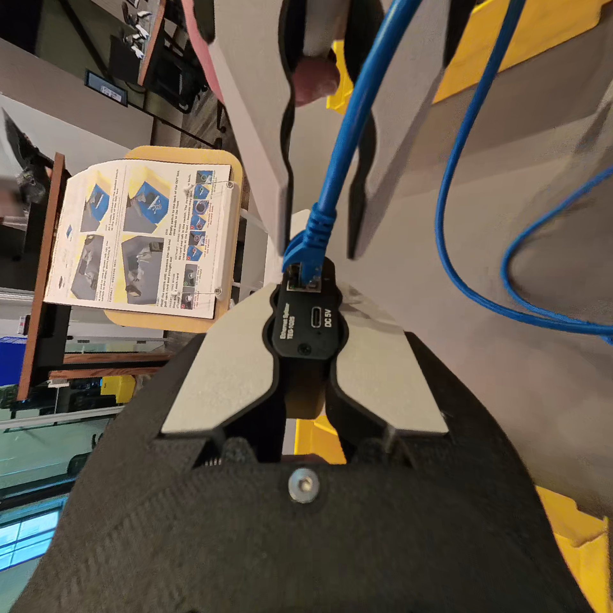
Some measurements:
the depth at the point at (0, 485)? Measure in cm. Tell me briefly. The point at (0, 485) is at a depth of 367.7cm.
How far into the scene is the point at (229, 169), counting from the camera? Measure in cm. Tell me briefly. Measured from the camera, the point at (229, 169) is 47.1cm away.
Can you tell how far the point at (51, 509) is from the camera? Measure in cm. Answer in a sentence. The range from the camera to the point at (51, 509) is 449.3cm.
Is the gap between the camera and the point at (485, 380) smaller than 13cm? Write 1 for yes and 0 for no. 0
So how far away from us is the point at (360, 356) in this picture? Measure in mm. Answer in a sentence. Seen from the camera, the point at (360, 356) lies at a depth of 83mm.
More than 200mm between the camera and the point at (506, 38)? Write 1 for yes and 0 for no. 0
